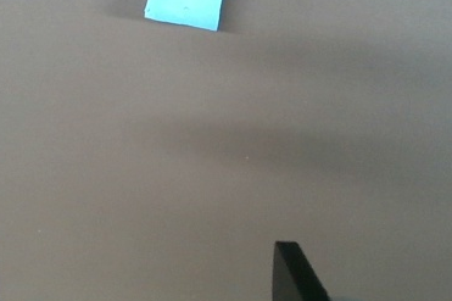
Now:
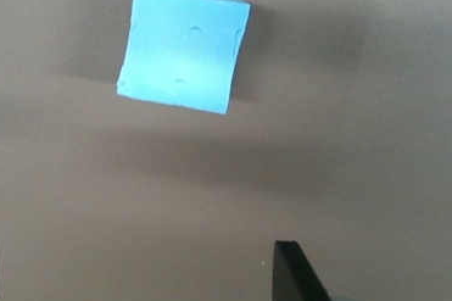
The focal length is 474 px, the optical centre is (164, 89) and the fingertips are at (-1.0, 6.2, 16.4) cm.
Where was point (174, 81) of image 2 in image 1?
[182, 8]
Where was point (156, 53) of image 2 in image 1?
out of view
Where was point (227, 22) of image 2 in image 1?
out of view
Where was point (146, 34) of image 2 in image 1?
out of view
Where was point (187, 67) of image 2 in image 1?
out of view
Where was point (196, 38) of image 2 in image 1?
out of view
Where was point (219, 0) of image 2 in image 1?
out of view
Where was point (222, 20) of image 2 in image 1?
out of view
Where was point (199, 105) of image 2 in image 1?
[199, 24]
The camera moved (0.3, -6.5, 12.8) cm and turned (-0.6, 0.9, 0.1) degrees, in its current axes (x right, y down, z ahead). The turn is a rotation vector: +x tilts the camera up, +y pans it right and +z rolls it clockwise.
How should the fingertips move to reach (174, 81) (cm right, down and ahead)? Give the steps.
Same point in image 1: (182, 8)
Lens distortion: small
With the camera's turn undone = (182, 8) rotated by (0.6, -0.9, -0.1) degrees = (174, 3)
Parallax in y = 3 - 81 = -78 px
Pixels from centre = 3 - 89 = -86 px
Depth = (focal length * move down - pixels from centre * move ahead) / parallax = (474 * (-6.5) - (-86) * 12.8) / (-78) = (-3081 - (-1100.8)) / (-78) = -1980.2 / (-78) = 25.4 cm
Right of the camera = (x - centre x) * depth / focal length = (174 - 164) * 25.4 / 474 = 0.5 cm
Down from the camera = (y - centre y) * depth / focal length = (81 - 89) * 25.4 / 474 = -0.4 cm
Offset = (right, down, depth) - fingertips = (0.5, -0.4, 25.4) - (-1.0, 6.2, 16.4) = (1.5, -6.6, 9.0) cm
Between the fingers? no
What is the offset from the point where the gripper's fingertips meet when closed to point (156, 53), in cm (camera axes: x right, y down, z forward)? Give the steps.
Same point in image 1: out of view, so can't triangulate
Depth by eye: about 25.0 cm
Right of the camera = (x - centre x) * depth / focal length = (156 - 164) * 25.0 / 474 = -0.4 cm
Down from the camera = (y - centre y) * depth / focal length = (53 - 89) * 25.0 / 474 = -1.9 cm
Offset = (right, down, depth) - fingertips = (-0.4, -1.9, 25.0) - (-1.0, 6.2, 16.4) = (0.6, -8.1, 8.6) cm
Between the fingers? no
